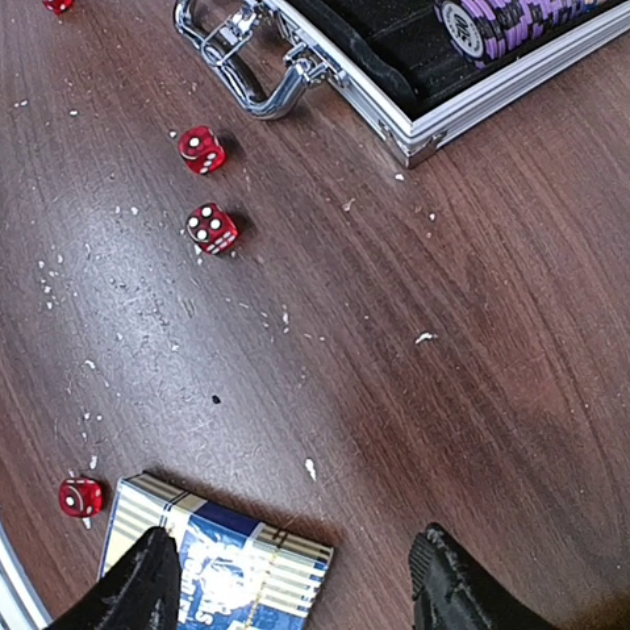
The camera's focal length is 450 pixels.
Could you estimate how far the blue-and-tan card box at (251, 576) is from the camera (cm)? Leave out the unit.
15.1

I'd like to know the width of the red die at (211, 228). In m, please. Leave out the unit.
0.019

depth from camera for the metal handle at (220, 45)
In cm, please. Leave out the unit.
18.8

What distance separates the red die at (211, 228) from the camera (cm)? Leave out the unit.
17.4

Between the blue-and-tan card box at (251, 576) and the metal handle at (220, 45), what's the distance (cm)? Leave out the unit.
23.4

